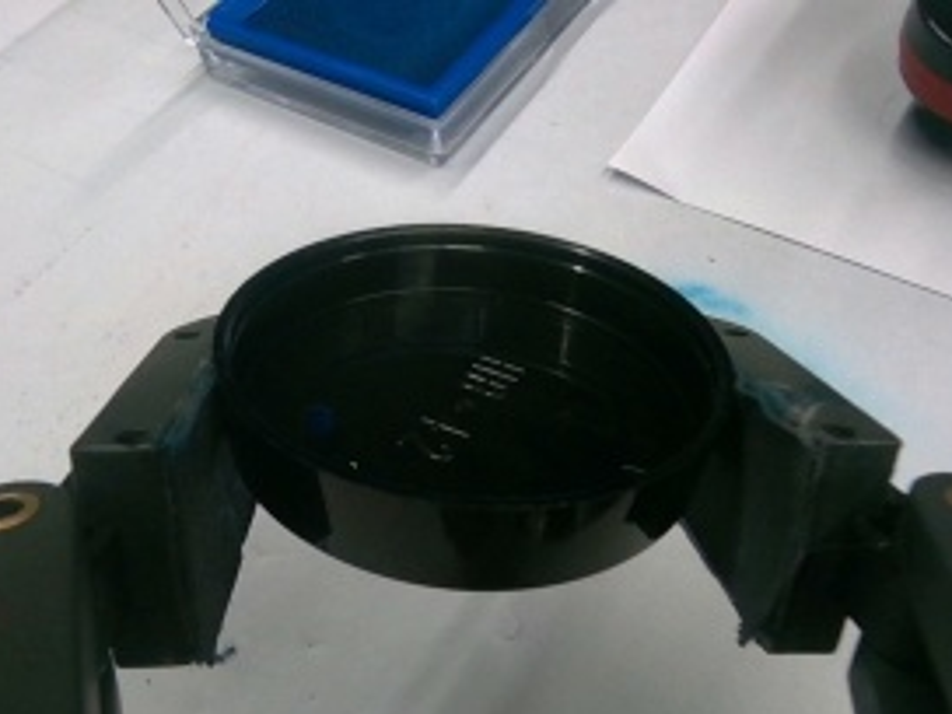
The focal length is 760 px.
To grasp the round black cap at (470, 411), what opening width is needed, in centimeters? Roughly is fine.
Close to 6 cm.
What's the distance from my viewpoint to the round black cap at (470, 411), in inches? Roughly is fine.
The camera is 4 in from the round black cap at (470, 411).
